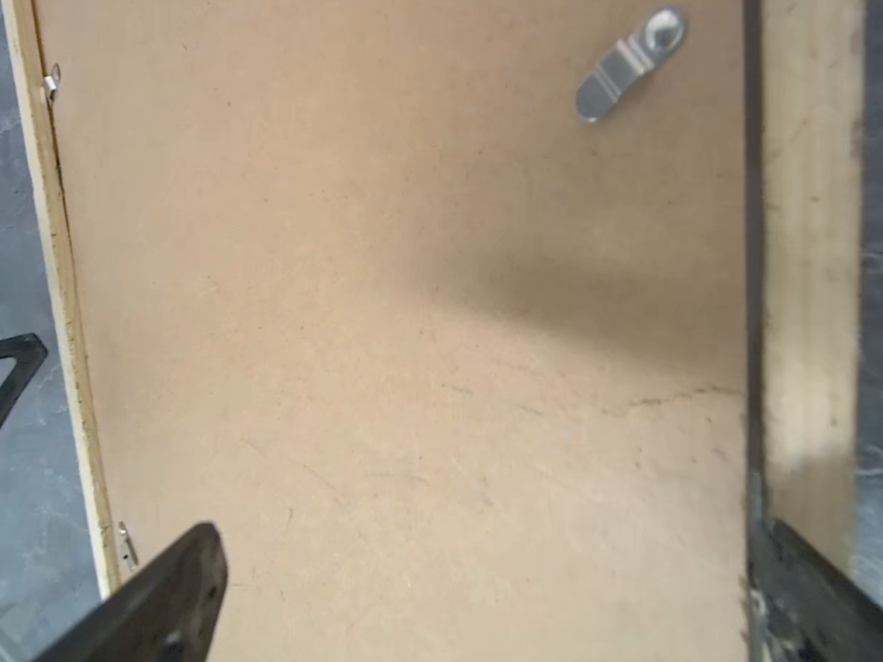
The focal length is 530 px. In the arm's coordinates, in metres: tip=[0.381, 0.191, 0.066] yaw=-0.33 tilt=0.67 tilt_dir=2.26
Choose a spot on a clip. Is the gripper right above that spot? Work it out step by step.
Clip: at (629, 65)
Where the gripper would land: (583, 444)
Gap right in the picture ≈ 0.010 m
Gap up in the picture ≈ 0.085 m
Picture right, in the arm's axes = (cos(yaw), sin(yaw)) = (cos(-0.33), sin(-0.33)) = (0.946, -0.324)
Picture up, in the arm's axes = (-sin(yaw), cos(yaw)) = (0.324, 0.946)
Move = gap right · picture right + gap up · picture up = 0.010 · (0.946, -0.324) + 0.085 · (0.324, 0.946) = (0.037, 0.077) m
Goal = tip + move = (0.381, 0.191) + (0.037, 0.077) = (0.418, 0.268) m
Length of the move = √(0.037² + 0.077²) = 0.085 m
Lined up (within 0.02 m)? 0.085 ≥ 0.02, so no
